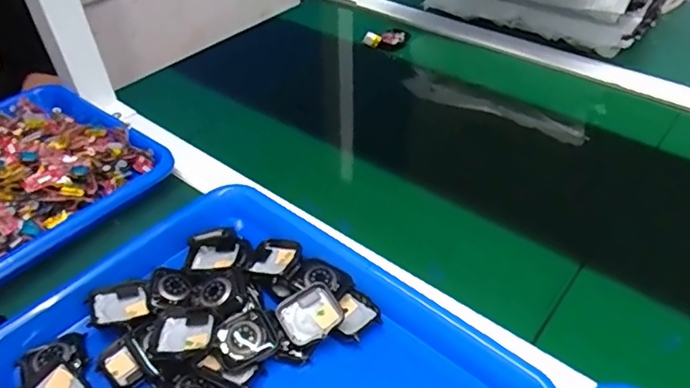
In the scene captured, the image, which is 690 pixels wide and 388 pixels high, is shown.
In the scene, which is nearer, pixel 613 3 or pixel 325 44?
pixel 613 3

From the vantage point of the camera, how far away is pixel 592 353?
0.654m

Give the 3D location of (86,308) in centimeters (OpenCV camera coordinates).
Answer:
(-19.5, 8.7, 40.5)

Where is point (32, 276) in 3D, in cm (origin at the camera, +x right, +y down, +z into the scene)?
(-26.5, 7.0, 45.5)

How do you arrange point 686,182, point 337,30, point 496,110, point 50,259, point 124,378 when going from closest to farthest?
1. point 124,378
2. point 50,259
3. point 496,110
4. point 337,30
5. point 686,182

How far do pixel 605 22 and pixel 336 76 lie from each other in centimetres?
43.9

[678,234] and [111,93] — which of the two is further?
[678,234]

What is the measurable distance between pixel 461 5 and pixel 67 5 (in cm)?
49.8

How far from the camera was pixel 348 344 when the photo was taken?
15.13 inches

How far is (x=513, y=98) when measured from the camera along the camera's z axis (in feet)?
2.529

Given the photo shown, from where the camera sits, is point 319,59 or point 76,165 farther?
point 319,59

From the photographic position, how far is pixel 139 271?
0.436 meters

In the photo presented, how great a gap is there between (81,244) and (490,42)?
603 mm

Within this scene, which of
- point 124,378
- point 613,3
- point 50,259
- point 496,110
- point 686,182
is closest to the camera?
point 124,378

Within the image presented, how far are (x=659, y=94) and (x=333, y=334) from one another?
1.682ft

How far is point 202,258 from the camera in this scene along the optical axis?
43.9 centimetres

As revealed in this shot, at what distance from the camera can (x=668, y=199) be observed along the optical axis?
1055 millimetres

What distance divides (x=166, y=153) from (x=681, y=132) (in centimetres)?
59.4

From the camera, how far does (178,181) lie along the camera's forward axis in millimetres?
520

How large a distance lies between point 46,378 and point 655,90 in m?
0.686

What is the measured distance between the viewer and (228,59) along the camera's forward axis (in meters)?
0.788

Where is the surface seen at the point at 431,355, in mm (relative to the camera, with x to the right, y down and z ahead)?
(62, 115, 381)

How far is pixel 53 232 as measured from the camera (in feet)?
1.444
